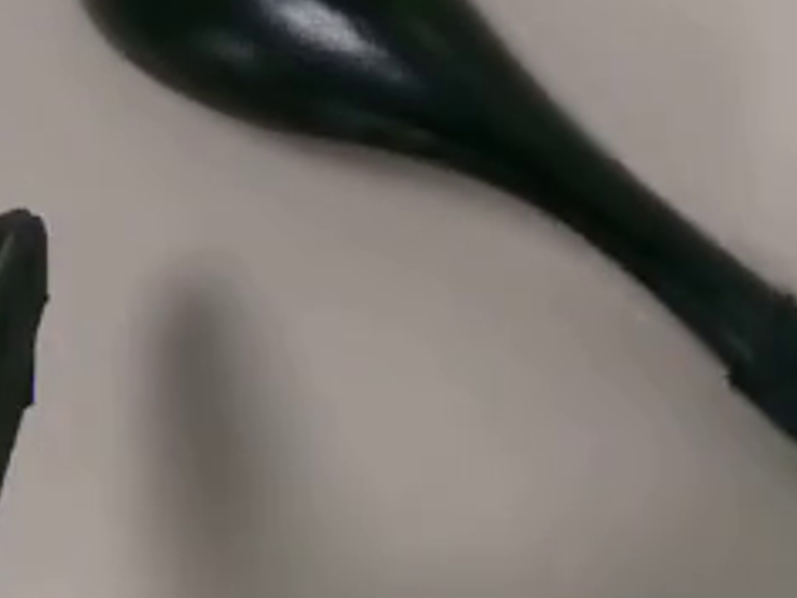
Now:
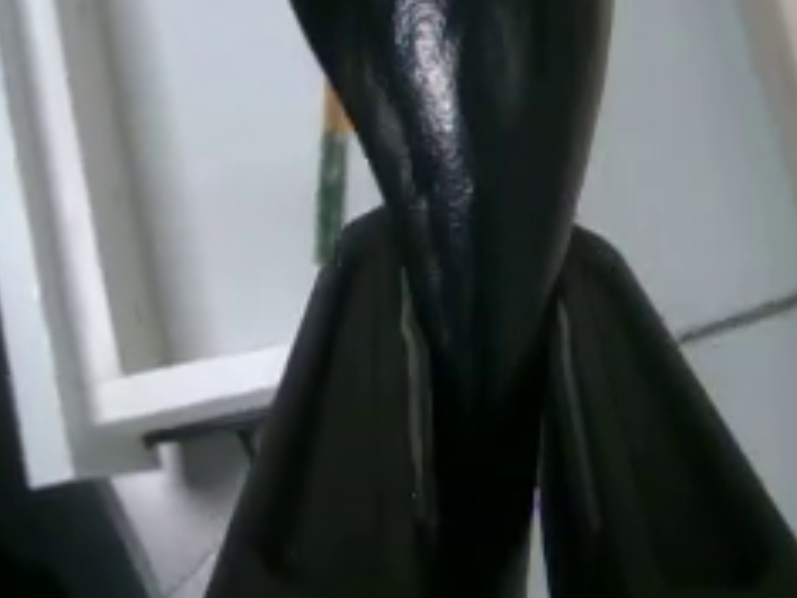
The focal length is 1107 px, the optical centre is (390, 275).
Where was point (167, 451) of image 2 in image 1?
out of view
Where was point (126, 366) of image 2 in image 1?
out of view
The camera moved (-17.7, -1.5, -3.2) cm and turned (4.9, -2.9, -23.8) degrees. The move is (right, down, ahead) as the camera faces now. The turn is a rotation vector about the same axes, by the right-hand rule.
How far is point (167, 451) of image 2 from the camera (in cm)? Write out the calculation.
Same point in image 1: out of view, so can't triangulate
Estimated depth ≈ 74.3 cm
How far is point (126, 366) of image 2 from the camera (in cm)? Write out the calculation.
Same point in image 1: out of view, so can't triangulate
Estimated depth ≈ 49.4 cm
